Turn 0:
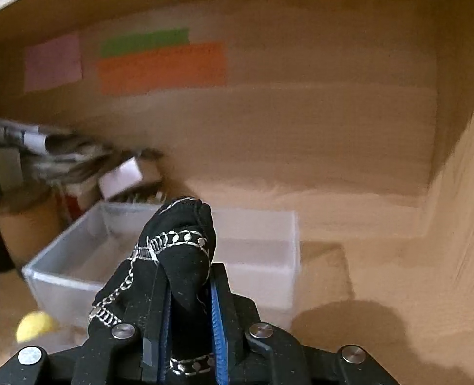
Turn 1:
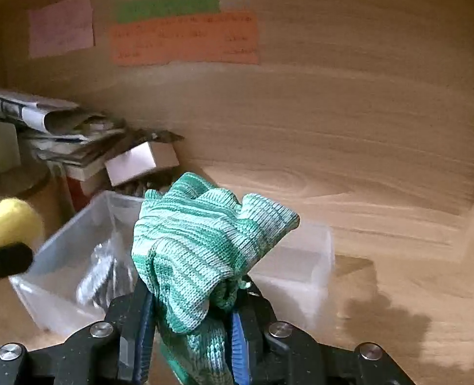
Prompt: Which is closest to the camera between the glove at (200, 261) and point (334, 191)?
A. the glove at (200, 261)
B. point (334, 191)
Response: A.

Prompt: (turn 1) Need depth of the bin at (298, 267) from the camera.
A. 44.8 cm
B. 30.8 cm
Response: B.

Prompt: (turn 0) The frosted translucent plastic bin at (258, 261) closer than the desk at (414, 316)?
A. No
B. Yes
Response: A.

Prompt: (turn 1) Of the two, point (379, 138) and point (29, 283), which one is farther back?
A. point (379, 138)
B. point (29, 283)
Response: A.

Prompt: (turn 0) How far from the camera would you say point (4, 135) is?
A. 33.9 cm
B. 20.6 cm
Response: A.

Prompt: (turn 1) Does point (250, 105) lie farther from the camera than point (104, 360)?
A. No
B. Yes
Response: B.

